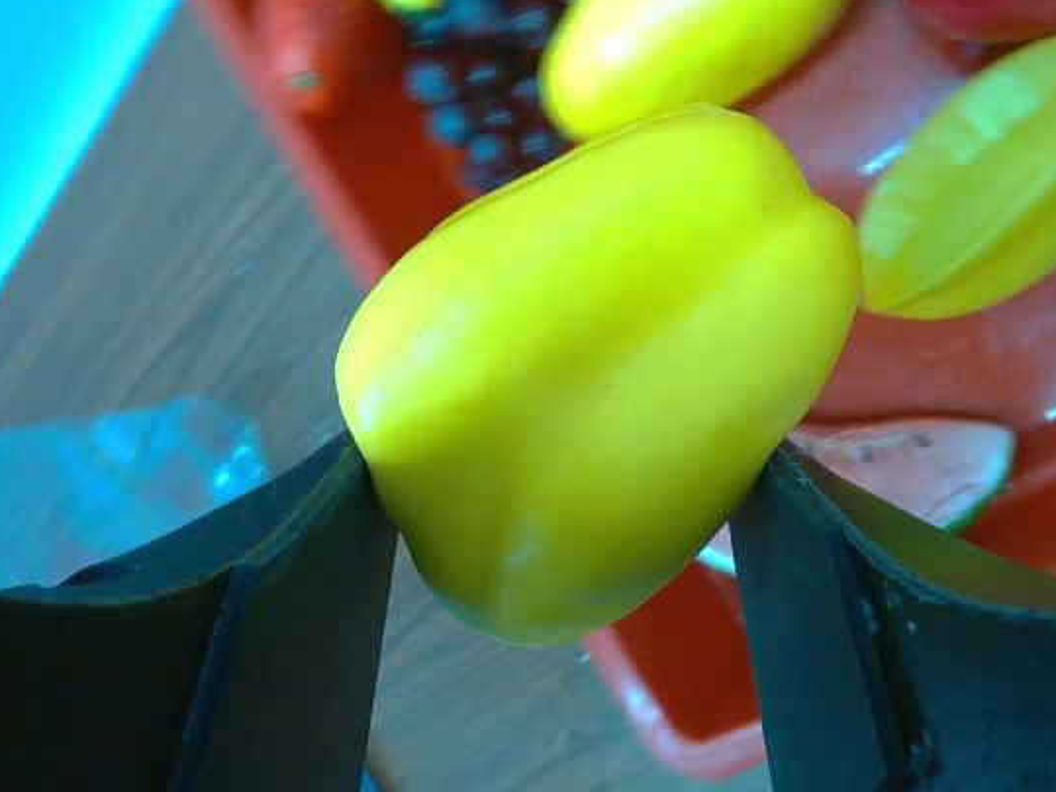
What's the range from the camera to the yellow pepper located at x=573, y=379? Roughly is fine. approximately 10 centimetres
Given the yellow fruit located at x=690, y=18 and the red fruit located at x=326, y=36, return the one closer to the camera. the yellow fruit
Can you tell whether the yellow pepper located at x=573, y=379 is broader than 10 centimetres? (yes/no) no
